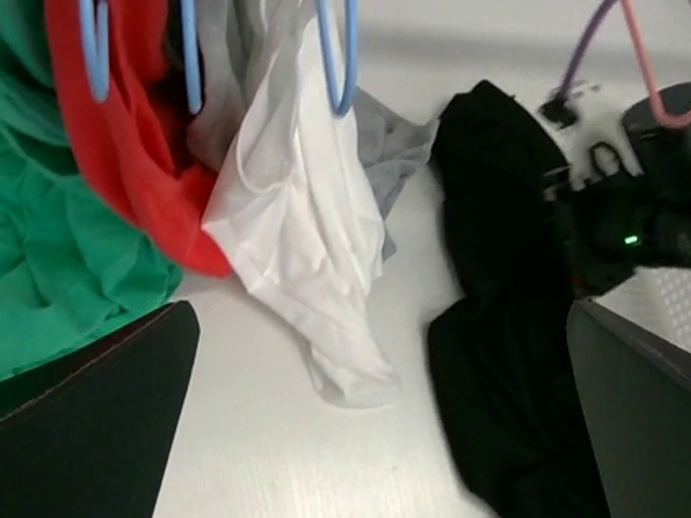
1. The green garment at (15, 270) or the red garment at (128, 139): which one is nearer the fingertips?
red garment
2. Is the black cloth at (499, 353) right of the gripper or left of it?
right
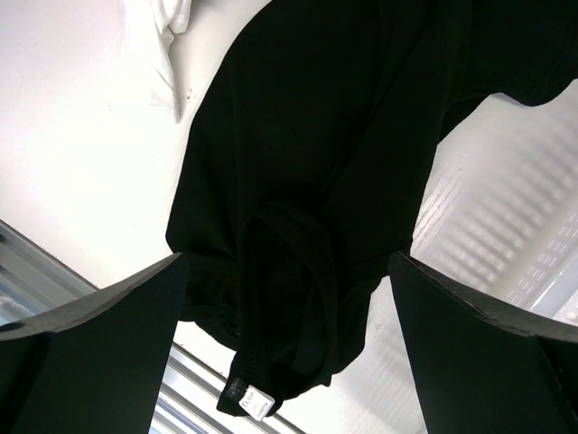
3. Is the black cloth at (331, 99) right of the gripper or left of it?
right
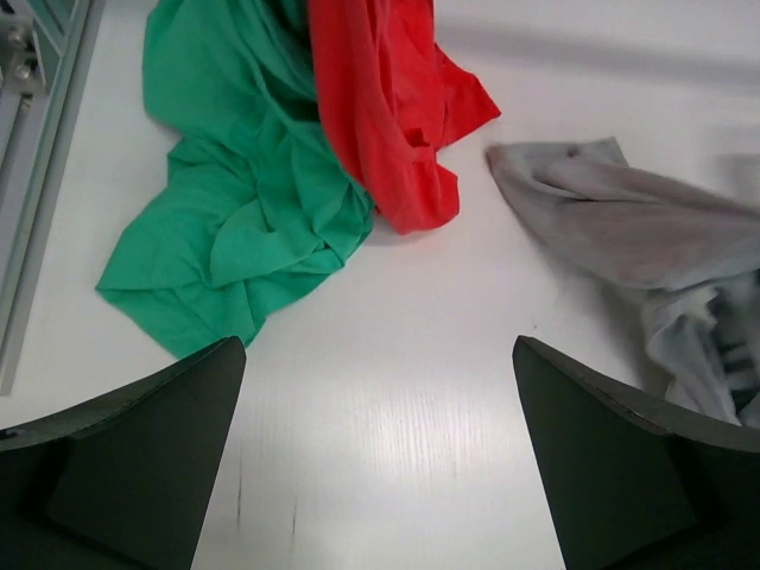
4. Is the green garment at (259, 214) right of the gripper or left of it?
left
